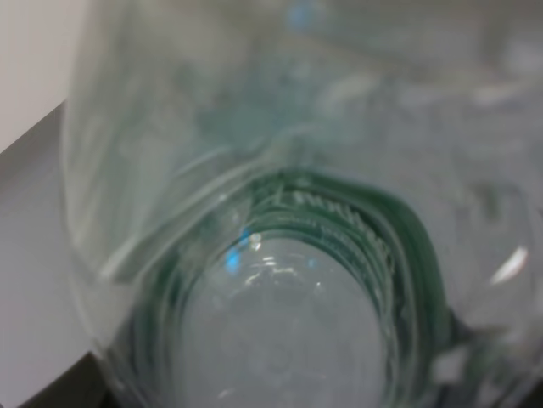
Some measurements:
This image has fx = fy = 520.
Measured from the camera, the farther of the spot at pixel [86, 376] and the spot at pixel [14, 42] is the spot at pixel [14, 42].
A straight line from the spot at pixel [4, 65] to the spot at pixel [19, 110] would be 3.9 cm long.
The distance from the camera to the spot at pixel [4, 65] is 26.6 cm.
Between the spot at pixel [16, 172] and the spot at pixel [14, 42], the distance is 10.2 cm.
